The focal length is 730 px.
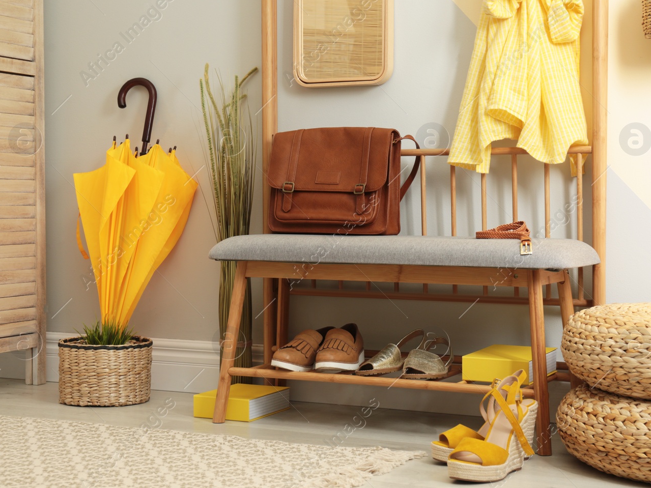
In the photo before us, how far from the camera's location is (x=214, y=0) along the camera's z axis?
2.44 m

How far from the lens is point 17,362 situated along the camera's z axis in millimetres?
2686

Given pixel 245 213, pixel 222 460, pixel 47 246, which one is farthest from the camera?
pixel 47 246

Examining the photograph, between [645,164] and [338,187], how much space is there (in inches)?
32.4

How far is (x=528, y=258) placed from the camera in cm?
159

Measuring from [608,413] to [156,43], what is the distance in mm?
1882

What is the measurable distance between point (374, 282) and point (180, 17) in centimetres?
115

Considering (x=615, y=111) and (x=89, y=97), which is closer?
(x=615, y=111)

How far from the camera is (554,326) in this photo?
202cm

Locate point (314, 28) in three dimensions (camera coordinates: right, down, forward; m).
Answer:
(-0.03, -0.66, 2.24)

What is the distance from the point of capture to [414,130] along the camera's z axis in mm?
2188

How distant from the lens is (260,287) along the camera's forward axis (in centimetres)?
238

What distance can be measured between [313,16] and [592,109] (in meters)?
0.88

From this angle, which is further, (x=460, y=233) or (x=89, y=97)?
(x=89, y=97)

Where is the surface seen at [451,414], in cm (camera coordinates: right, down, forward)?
(37, 50, 212)

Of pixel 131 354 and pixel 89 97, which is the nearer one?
pixel 131 354

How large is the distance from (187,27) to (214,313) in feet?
3.20

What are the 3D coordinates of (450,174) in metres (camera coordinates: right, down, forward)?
(0.37, -0.20, 2.14)

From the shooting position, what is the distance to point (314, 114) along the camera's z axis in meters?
2.31

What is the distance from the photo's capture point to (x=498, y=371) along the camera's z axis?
1.75m

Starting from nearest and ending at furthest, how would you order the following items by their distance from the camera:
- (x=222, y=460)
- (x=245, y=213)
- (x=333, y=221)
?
(x=222, y=460)
(x=333, y=221)
(x=245, y=213)

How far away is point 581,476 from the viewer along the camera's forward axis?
5.00ft

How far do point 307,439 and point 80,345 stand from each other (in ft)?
2.73
